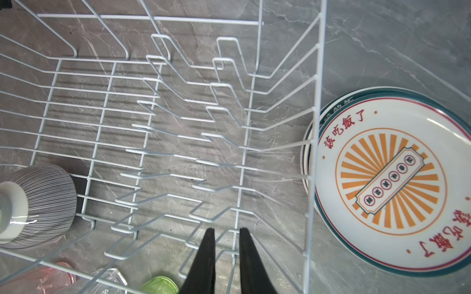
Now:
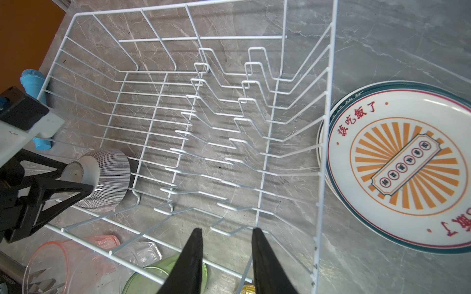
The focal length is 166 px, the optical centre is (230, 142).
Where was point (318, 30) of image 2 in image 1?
[304, 15]
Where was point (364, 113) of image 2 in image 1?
[352, 123]
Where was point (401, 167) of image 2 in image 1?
[386, 183]
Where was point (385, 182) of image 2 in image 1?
[369, 200]
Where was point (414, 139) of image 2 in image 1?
[400, 153]
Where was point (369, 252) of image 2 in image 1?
[347, 266]
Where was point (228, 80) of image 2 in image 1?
[200, 72]
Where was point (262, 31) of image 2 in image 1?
[240, 11]
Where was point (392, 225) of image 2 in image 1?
[375, 248]
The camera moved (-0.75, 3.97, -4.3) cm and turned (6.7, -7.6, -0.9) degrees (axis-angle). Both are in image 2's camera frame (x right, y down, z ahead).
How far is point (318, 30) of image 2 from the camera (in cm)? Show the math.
Same point in image 1: (304, 15)
Lens distortion: small, but non-square pixels can throw off triangulation
Estimated depth: about 30.8 cm
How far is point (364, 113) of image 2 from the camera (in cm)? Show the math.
Same point in image 1: (352, 123)
Lens distortion: small
Without the rotation = (352, 123) rotated by (-6.7, 7.6, 0.9) degrees = (389, 144)
Shift in y = 144 - 113 = 31 px
Pixels from centre = 144 - 142 = 2 px
Depth = (focal length * move down - pixels from centre * move ahead) / shift = (166 * 3.97 - 2 * (-4.3)) / 31 = (659.02 - (-8.6)) / 31 = 667.62 / 31 = 21.5 cm
